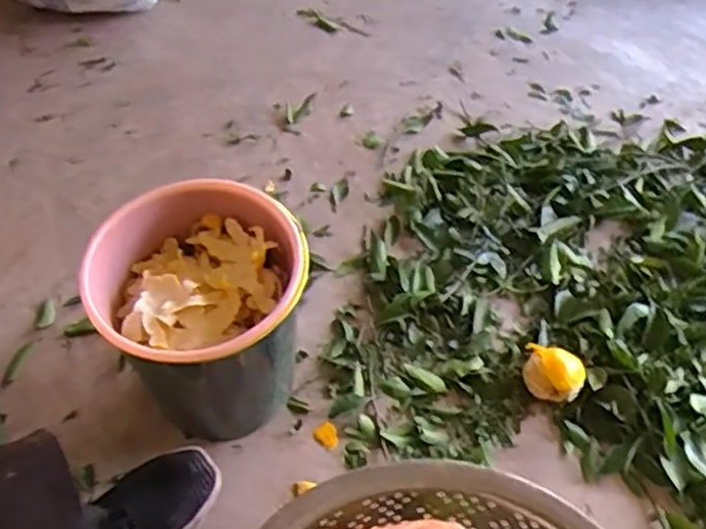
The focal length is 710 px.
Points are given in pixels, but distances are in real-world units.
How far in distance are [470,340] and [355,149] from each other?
0.390 m

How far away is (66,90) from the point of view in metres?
1.208

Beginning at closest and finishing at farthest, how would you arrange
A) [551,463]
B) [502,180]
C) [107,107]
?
[551,463] < [502,180] < [107,107]

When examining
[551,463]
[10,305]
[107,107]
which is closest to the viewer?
[551,463]

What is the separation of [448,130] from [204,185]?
52.5cm

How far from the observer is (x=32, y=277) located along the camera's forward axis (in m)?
0.964

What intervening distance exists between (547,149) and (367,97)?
12.29 inches

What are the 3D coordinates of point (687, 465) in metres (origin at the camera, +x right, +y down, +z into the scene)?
(0.374, 0.225, 0.823)

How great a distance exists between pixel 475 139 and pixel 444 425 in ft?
1.611

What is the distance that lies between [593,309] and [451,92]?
47.8 cm

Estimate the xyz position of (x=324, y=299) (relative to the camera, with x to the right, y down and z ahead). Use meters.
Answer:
(-0.039, 0.047, 0.955)

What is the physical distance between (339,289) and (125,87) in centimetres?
57.0

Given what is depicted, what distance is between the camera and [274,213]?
0.743m

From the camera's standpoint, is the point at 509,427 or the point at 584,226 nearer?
the point at 509,427

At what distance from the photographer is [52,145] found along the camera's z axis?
44.36 inches

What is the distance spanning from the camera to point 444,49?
4.204 ft

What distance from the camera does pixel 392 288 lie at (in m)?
0.958

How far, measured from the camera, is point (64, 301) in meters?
0.942

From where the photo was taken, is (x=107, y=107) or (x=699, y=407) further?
(x=107, y=107)

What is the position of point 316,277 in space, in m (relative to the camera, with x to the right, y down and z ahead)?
(-0.051, 0.018, 0.984)

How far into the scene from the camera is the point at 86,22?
51.66 inches

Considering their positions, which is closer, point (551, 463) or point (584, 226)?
point (551, 463)

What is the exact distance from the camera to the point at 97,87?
1.223 metres
